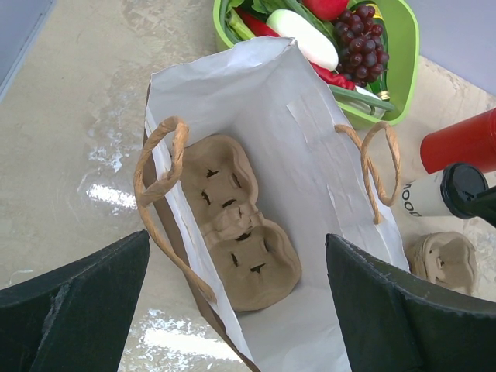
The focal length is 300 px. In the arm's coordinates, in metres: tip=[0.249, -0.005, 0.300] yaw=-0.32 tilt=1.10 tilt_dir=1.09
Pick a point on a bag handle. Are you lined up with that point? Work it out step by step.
Bag handle: at (367, 166)
Where the gripper would land if it went straight down: (179, 251)
Error right in the picture: about 0.090 m
Error up in the picture: about 0.050 m
Picture right, in the arm's axes = (cos(yaw), sin(yaw)) = (cos(-0.32), sin(-0.32)) = (0.949, -0.315)
Picture up, in the arm's axes = (-sin(yaw), cos(yaw)) = (0.315, 0.949)
Move = error right * picture right + error up * picture up = 0.090 * (0.949, -0.315) + 0.050 * (0.315, 0.949) = (0.101, 0.019) m
Goal = tip + move = (0.249, -0.005) + (0.101, 0.019) = (0.350, 0.014) m
Distance to move = sqrt(0.101^2 + 0.019^2) = 0.103 m
Lined up (within 0.02 m)? 0.103 >= 0.02, so no
